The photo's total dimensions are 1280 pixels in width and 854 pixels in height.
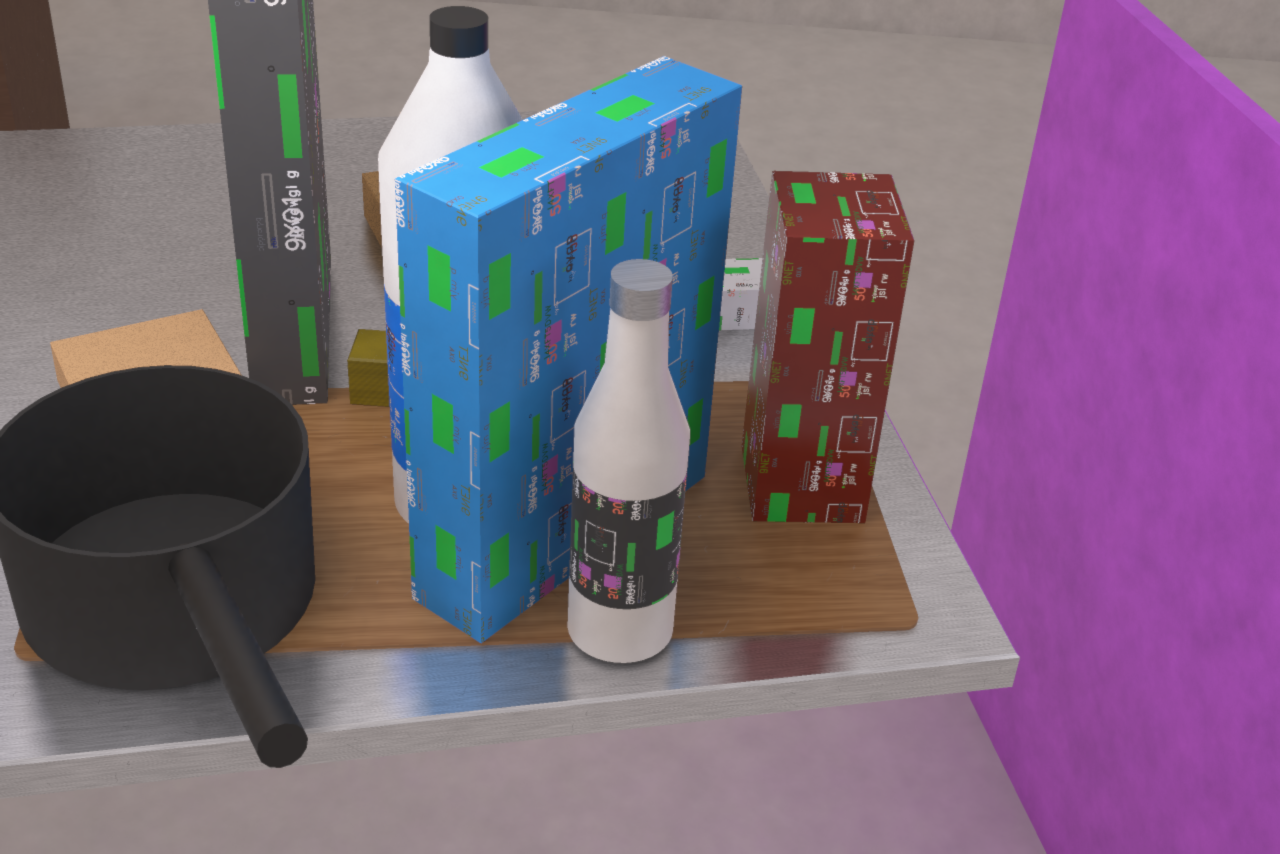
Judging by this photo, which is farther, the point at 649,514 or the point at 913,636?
the point at 913,636

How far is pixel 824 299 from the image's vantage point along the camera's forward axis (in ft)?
2.972

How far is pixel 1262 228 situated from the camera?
4.019 ft

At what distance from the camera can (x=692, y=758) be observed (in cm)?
177.7

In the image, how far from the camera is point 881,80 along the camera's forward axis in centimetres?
327.6

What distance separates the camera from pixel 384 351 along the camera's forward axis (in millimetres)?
1063

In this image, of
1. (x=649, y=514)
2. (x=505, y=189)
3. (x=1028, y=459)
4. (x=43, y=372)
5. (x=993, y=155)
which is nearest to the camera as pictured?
(x=505, y=189)

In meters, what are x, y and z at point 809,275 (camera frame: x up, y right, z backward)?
(0.084, 0.094, -0.896)

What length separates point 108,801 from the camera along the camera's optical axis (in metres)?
1.686

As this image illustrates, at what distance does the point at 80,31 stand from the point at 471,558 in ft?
9.030

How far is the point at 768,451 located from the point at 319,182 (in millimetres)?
365

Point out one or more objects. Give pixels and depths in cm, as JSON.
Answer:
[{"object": "bottle", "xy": [629, 479], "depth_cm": 81.9}, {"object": "pot", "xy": [154, 494], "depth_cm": 98.2}]

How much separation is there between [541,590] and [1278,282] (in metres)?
0.637

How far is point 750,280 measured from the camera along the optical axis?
117.2 centimetres

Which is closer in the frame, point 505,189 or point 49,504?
point 505,189

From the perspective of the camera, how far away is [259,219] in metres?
0.989

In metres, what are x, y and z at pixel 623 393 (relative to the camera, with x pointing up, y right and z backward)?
(0.017, -0.008, -0.804)

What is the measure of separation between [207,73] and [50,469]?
2.375 m
